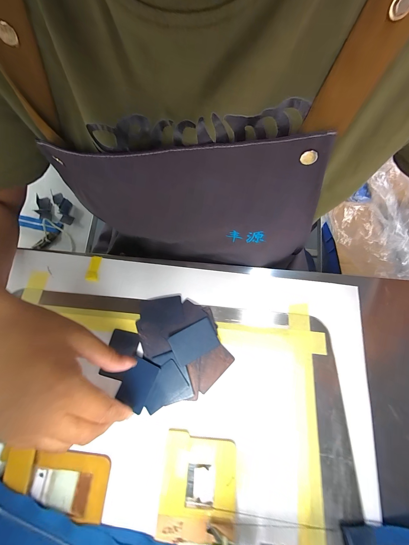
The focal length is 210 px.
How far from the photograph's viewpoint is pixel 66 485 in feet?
0.70

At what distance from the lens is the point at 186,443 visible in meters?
0.21

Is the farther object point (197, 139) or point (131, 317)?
point (131, 317)

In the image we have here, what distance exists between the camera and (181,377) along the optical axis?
0.770ft

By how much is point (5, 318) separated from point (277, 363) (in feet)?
0.82

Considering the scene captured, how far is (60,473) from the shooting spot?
0.22 meters

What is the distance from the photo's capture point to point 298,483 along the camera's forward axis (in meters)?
0.21

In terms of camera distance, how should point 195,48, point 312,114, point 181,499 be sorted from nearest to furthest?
point 195,48 < point 312,114 < point 181,499

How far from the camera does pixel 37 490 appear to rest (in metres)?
0.21

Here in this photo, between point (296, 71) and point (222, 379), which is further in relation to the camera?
point (222, 379)

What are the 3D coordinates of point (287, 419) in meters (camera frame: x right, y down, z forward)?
(0.086, 0.154, 0.223)

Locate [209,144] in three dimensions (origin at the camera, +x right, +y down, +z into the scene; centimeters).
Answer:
(0.4, -9.8, 16.4)

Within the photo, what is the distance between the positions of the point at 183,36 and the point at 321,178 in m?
0.13

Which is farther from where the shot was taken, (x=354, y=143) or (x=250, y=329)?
(x=250, y=329)

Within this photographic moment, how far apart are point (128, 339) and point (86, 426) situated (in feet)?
0.32

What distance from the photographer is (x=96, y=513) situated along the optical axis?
20.2 centimetres

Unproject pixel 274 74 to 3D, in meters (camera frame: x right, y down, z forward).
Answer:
(0.043, -0.123, 0.133)

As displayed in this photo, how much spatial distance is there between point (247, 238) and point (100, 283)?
0.641 ft

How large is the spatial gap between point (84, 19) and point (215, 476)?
36.6cm

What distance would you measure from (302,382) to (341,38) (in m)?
0.28

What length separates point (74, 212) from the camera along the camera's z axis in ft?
2.05

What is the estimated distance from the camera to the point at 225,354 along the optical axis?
0.799 feet

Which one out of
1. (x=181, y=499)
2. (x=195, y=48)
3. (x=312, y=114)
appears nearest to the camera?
(x=195, y=48)
